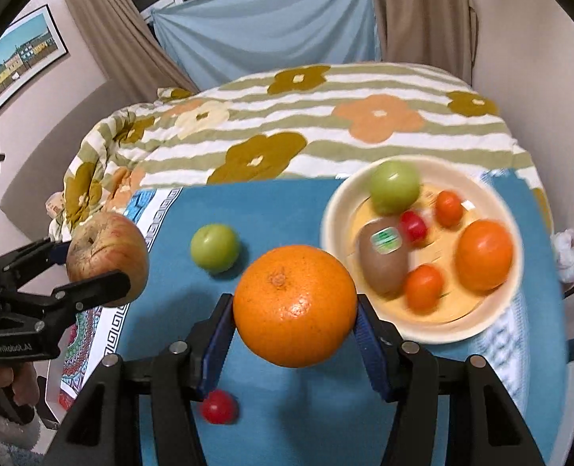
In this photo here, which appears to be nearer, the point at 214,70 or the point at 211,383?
the point at 211,383

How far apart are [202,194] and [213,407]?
0.29 meters

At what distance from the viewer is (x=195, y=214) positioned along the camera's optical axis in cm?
32.7

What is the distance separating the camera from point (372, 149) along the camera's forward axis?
587mm

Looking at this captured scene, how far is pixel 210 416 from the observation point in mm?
154

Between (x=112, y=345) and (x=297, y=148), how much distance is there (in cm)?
60.9

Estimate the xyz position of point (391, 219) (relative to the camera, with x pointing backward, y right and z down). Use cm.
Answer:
(-23.5, 10.8, -1.4)

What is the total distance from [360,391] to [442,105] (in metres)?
0.87

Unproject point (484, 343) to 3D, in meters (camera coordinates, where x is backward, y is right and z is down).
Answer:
(-0.147, 0.176, 0.098)

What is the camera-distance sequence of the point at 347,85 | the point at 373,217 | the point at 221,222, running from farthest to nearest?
the point at 347,85 → the point at 221,222 → the point at 373,217

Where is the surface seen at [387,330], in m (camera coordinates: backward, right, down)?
(-0.081, 0.038, 0.037)

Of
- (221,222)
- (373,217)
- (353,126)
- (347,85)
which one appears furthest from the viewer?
(347,85)

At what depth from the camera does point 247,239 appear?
10.96 inches

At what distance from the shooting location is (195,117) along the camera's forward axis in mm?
921

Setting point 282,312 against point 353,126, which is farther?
point 353,126

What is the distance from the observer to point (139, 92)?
4.172 ft

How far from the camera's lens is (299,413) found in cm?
16.1

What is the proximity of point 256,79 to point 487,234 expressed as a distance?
1170 millimetres

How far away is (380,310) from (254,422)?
147 mm

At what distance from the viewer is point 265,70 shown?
1.26 meters

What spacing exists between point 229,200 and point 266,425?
0.897 ft

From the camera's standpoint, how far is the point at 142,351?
22.5 centimetres
